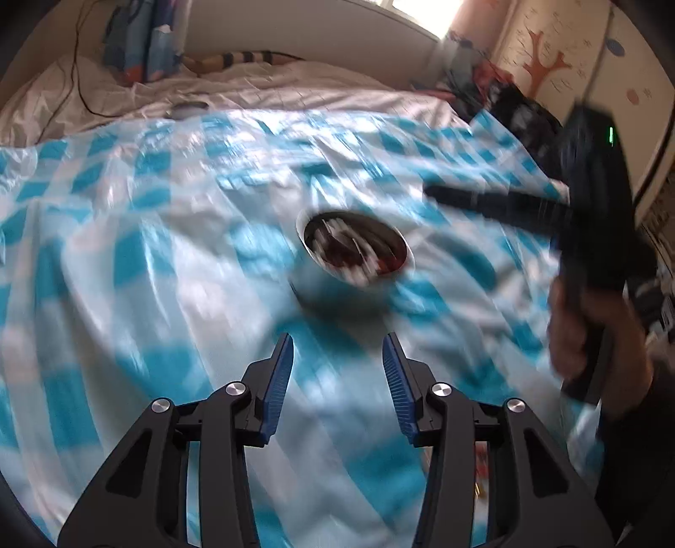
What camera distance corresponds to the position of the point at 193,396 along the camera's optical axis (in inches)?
4.62

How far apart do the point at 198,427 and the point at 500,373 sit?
24.5cm

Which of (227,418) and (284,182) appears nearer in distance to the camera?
(227,418)

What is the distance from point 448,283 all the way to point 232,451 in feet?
0.810

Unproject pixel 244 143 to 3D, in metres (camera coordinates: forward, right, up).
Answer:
(0.356, -0.145, 0.208)

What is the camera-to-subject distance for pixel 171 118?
0.383 meters

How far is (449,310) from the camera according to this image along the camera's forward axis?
22.8cm

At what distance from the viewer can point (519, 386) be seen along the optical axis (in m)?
0.184

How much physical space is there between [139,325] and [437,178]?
0.476 meters

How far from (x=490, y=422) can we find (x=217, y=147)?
0.427 meters

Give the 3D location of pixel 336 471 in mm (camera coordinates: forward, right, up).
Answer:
(120, 1, -116)

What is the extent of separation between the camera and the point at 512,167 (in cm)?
64.9

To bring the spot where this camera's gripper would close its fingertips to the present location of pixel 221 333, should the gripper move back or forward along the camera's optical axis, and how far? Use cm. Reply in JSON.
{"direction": "forward", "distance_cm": 2.2}

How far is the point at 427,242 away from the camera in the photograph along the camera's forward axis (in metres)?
0.278

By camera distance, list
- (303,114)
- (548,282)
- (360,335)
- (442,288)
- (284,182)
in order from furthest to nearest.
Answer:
1. (303,114)
2. (548,282)
3. (284,182)
4. (442,288)
5. (360,335)

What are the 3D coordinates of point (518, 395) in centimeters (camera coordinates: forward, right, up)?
(17.7, 17.0, -11.2)

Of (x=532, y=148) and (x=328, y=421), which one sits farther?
(x=532, y=148)

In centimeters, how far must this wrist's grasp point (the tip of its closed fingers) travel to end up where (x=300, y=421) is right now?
5.5

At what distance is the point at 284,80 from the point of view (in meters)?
0.606

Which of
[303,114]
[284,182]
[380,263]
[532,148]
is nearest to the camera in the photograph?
[380,263]

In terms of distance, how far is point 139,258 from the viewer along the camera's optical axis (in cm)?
15.3

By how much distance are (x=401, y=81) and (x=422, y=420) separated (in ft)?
4.636

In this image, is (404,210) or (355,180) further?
(355,180)

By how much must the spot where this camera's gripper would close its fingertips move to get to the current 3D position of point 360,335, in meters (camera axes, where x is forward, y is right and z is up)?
(0.066, 0.019, -0.012)

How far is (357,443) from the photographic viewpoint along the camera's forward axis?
0.437 ft

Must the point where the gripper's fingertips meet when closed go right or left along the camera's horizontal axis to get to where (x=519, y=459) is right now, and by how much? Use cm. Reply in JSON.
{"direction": "right", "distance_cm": 4.9}

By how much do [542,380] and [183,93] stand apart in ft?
2.815
